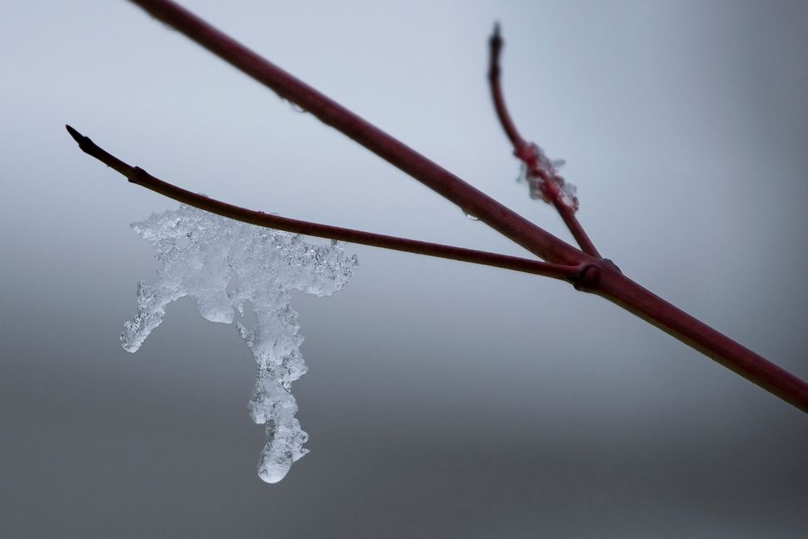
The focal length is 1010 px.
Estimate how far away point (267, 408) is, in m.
0.19
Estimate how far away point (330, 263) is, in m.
0.19
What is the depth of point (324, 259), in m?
0.19
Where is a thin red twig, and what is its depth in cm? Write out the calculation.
Pixel: (324, 230)
Opposite edges: (73, 137), (574, 279)
Apparent size = √((574 − 73)² + (279 − 137)²) = 521 px
True size ≈ 6.9 cm
Depth = focal length × true size / apparent size = 1010 × 6.9 / 521 = 13.4 cm
